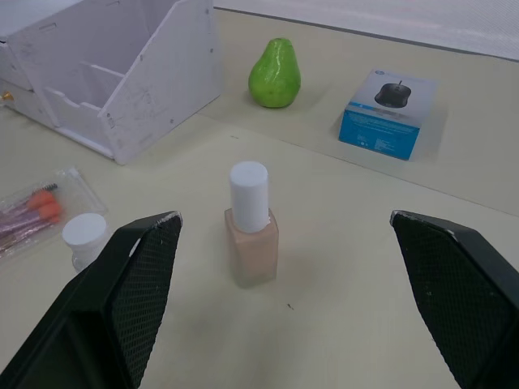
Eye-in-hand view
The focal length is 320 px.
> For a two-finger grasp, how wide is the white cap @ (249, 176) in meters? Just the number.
0.022
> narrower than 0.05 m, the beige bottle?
yes
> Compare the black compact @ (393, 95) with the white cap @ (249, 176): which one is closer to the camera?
white cap
